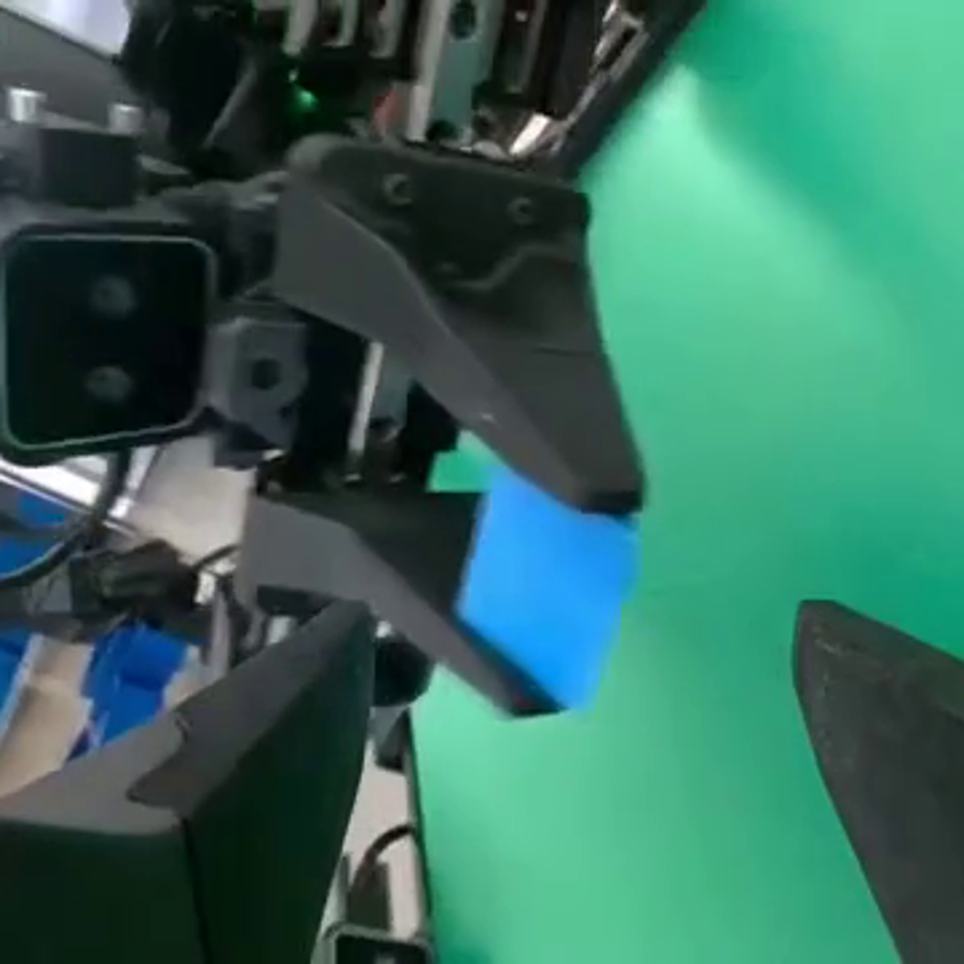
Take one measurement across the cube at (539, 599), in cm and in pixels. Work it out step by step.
Real size ≈ 2.6 cm
Edges: (520, 671), (566, 503)
Size in pixels = √((566 − 520)² + (671 − 503)²) = 174 px
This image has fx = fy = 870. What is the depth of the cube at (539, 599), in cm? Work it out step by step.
Depth = focal length × real size ÷ size in pixels = 870 × 2.6 ÷ 174 = 13.0 cm
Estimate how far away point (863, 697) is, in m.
0.09
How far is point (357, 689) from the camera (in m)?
0.09
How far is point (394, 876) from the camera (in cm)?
37.7
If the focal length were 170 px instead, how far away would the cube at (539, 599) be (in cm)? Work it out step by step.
Depth = focal length × real size ÷ size in pixels = 170 × 2.6 ÷ 174 = 2.5 cm
